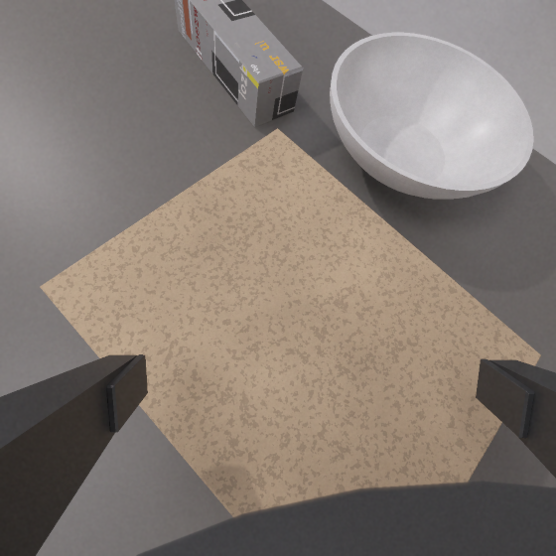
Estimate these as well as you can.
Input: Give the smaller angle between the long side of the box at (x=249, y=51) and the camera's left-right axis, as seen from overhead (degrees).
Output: 56°
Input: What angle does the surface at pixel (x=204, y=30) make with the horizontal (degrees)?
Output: 90°
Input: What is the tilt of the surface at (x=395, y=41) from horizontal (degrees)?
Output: 79°
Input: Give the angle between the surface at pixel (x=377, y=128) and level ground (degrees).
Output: 0°
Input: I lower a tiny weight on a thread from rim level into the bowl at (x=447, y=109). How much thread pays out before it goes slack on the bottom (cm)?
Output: 4 cm
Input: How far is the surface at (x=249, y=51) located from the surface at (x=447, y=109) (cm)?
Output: 14 cm
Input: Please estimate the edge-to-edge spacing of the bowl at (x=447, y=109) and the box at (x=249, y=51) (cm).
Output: 2 cm
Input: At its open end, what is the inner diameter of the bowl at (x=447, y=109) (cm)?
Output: 12 cm
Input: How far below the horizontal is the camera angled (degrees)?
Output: 67°
